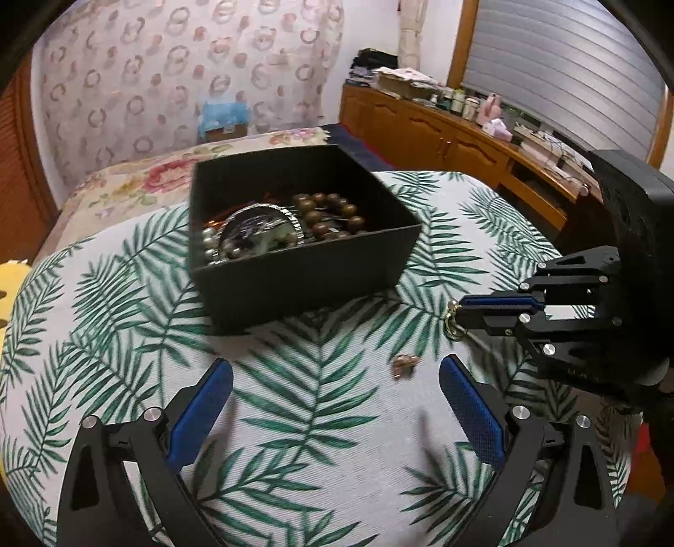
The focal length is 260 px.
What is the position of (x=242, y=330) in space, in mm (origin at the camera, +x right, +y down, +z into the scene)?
(-57, 27, 147)

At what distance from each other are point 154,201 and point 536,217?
1637mm

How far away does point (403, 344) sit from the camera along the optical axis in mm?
156

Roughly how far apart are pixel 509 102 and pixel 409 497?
1934 mm

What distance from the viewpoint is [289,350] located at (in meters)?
0.144

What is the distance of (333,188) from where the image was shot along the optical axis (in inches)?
9.14

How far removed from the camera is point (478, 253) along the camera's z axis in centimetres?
22.9

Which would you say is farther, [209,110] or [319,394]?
[209,110]

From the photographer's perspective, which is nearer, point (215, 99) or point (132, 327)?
point (132, 327)

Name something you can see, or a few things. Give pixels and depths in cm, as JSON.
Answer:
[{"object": "black box", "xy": [303, 269], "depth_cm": 12.8}]

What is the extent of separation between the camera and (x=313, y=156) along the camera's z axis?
0.677 ft

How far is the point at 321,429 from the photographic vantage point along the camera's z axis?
0.386ft

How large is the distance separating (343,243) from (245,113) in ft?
6.362

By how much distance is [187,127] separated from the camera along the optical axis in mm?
1380

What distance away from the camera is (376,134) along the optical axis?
64.39 inches

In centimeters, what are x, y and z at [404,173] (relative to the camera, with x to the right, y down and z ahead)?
(8.7, -14.6, 30.5)

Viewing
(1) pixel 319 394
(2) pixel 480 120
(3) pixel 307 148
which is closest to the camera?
(1) pixel 319 394

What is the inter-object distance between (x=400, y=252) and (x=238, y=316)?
10.1 cm
